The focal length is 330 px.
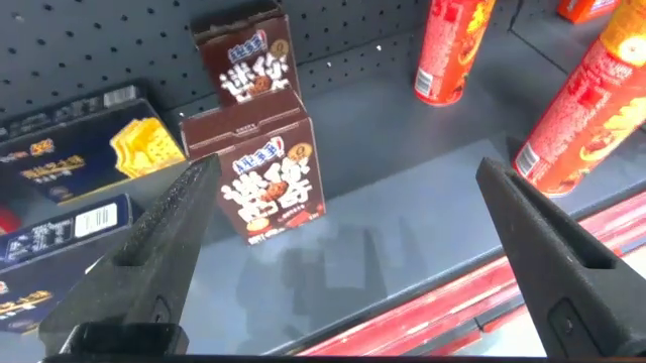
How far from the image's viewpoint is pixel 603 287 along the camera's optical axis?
70 mm

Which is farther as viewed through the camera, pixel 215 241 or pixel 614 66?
pixel 215 241

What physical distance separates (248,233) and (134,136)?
17.4cm

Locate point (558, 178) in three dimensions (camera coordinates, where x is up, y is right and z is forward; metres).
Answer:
(0.004, 0.240, 0.336)

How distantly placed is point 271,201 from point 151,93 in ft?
0.681

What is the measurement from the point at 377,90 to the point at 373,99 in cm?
1.8

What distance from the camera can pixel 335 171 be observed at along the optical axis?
1.308 feet

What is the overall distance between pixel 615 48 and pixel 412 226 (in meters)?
0.215

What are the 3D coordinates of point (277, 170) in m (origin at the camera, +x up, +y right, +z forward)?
(0.010, -0.035, 0.268)

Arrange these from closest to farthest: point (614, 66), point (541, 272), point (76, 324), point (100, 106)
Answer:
point (76, 324) < point (541, 272) < point (614, 66) < point (100, 106)

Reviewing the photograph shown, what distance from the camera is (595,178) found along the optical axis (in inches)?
14.35

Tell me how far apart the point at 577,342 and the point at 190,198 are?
100 mm

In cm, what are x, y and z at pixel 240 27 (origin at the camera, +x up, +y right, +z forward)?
(14.8, -7.6, 31.7)

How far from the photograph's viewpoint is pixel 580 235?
0.082 metres

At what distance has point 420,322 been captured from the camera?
1.082 ft

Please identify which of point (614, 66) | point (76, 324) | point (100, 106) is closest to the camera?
point (76, 324)

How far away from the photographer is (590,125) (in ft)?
0.911

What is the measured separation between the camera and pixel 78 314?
0.205ft

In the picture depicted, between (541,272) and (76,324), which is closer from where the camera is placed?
(76,324)

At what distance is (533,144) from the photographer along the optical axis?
338 millimetres

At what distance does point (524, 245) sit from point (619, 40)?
23.9 cm

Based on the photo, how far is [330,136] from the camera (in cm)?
43.0

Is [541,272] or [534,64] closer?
[541,272]
